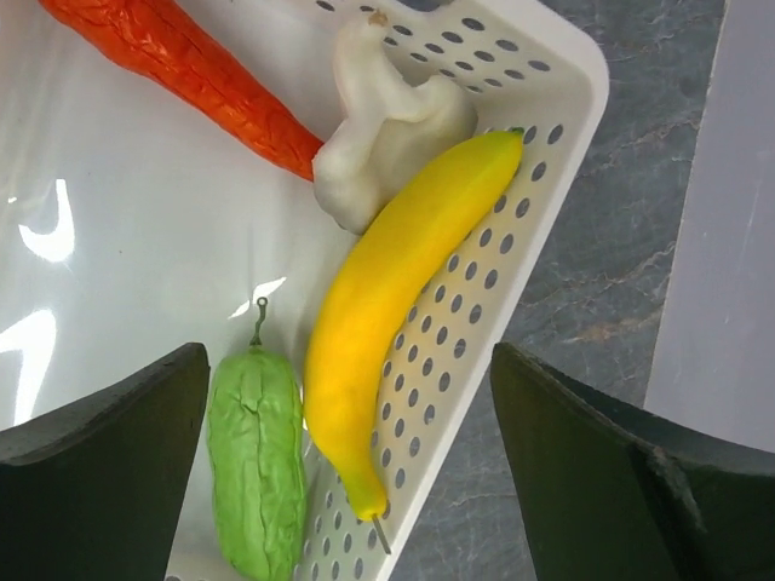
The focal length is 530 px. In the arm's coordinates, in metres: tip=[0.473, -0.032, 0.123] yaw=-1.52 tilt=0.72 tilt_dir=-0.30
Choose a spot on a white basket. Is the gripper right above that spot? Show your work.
White basket: pixel (76, 242)
Going straight down, the gripper lands at: (288, 280)
Offset right in the image ≈ -0.090 m
Offset up in the image ≈ 0.021 m
Image right, in the arm's axes = (cos(yaw), sin(yaw)) = (cos(-1.52), sin(-1.52)) = (0.051, -0.999)
Image up, in the arm's axes = (-sin(yaw), cos(yaw)) = (0.999, 0.051)
Move = offset right × image right + offset up × image up = -0.090 × (0.051, -0.999) + 0.021 × (0.999, 0.051) = (0.016, 0.091) m
Goal = tip + move = (0.473, -0.032) + (0.016, 0.091) = (0.489, 0.059) m
Length of the move = √(0.016² + 0.091²) = 0.092 m
Lined up (within 0.02 m)? 0.092 ≥ 0.02, so no
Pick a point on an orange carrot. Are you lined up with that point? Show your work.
Orange carrot: pixel (148, 36)
Going straight down, the gripper lands at: (288, 280)
Offset right in the image ≈ -0.052 m
Offset up in the image ≈ 0.097 m
Image right, in the arm's axes = (cos(yaw), sin(yaw)) = (cos(-1.52), sin(-1.52)) = (0.051, -0.999)
Image up, in the arm's axes = (-sin(yaw), cos(yaw)) = (0.999, 0.051)
Move = offset right × image right + offset up × image up = -0.052 × (0.051, -0.999) + 0.097 × (0.999, 0.051) = (0.094, 0.057) m
Goal = tip + move = (0.473, -0.032) + (0.094, 0.057) = (0.567, 0.025) m
Length of the move = √(0.094² + 0.057²) = 0.110 m
Lined up (within 0.02 m)? 0.110 ≥ 0.02, so no
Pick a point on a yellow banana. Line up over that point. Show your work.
Yellow banana: pixel (419, 229)
Going straight down, the gripper lands at: (288, 280)
Offset right in the image ≈ 0.047 m
Offset up in the image ≈ 0.027 m
Image right, in the arm's axes = (cos(yaw), sin(yaw)) = (cos(-1.52), sin(-1.52)) = (0.051, -0.999)
Image up, in the arm's axes = (-sin(yaw), cos(yaw)) = (0.999, 0.051)
Move = offset right × image right + offset up × image up = 0.047 × (0.051, -0.999) + 0.027 × (0.999, 0.051) = (0.029, -0.046) m
Goal = tip + move = (0.473, -0.032) + (0.029, -0.046) = (0.502, -0.078) m
Length of the move = √(0.029² + (-0.046)²) = 0.054 m
Already lined up (within 0.02 m)? 0.054 ≥ 0.02, so no
